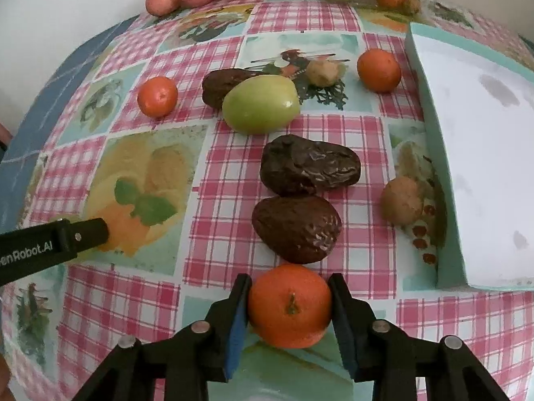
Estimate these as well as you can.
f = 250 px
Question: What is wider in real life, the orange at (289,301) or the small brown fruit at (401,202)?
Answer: The orange.

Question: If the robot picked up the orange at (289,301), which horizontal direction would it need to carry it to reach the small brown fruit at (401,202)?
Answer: Right.

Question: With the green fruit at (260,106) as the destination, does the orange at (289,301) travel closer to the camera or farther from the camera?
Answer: Farther.

